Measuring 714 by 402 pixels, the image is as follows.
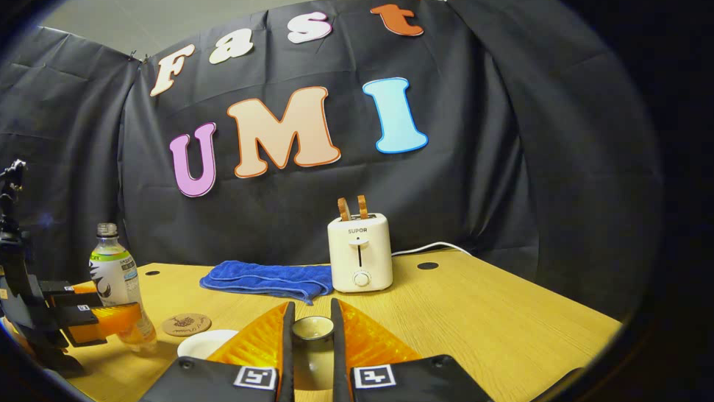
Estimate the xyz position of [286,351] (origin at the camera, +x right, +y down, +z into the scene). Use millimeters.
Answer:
(-27, 74, 79)

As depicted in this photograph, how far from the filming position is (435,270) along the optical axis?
53.9 cm

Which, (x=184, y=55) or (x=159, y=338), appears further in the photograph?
(x=184, y=55)

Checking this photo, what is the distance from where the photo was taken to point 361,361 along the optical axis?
76 mm

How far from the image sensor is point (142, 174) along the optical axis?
2.556ft

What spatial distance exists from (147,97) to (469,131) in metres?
1.627

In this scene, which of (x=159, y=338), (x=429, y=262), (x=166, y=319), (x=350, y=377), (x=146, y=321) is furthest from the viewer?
(x=429, y=262)

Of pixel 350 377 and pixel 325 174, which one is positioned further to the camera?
pixel 325 174

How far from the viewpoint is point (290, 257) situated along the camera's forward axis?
0.789 meters

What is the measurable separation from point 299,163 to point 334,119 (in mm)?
219

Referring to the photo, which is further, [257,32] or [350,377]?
[257,32]

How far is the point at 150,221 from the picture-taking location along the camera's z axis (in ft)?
2.530

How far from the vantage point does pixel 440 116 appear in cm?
71.3

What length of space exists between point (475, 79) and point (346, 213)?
2.349 feet

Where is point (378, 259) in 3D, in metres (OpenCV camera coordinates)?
(0.044, 0.129, 0.449)

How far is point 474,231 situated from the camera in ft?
2.223

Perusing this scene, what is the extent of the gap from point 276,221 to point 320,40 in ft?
3.050

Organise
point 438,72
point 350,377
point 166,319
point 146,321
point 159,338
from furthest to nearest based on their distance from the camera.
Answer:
point 438,72 → point 166,319 → point 159,338 → point 146,321 → point 350,377

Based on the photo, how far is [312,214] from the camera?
778 millimetres

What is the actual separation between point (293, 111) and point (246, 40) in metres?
0.667

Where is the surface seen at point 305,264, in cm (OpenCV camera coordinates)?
(-17.6, 25.6, 78.7)

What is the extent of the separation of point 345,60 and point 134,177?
1.187 metres

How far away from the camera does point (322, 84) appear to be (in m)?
0.800
